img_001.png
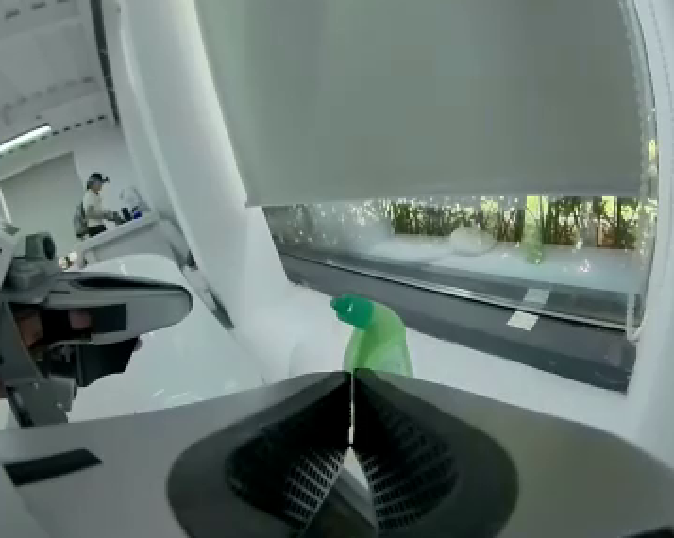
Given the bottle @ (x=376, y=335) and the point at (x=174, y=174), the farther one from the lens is the point at (x=174, y=174).
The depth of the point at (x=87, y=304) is 15.0 centimeters.
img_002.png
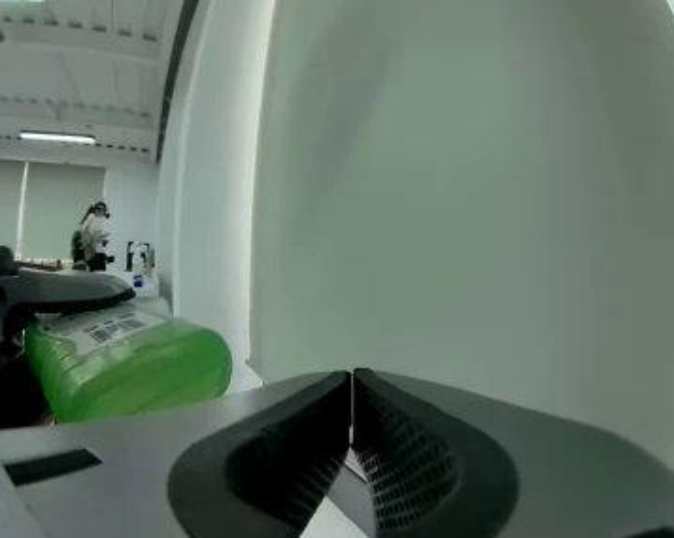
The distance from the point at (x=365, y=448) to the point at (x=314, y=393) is 3.3 centimeters.
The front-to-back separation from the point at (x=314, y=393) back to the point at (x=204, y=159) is 56.1 centimeters.
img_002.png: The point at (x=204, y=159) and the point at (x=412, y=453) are 75.2 centimeters apart.
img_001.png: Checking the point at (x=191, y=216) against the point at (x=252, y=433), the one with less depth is the point at (x=252, y=433).
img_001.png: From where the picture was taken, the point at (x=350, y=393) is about 10.6 centimeters away.
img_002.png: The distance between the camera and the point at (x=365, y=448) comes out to 10.1 centimeters.
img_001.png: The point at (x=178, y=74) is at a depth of 60.0 centimeters.
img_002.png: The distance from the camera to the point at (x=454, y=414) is 7.5 centimeters.
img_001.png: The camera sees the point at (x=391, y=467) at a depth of 8.4 centimeters.
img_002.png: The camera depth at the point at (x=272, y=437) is 7.2 centimeters.
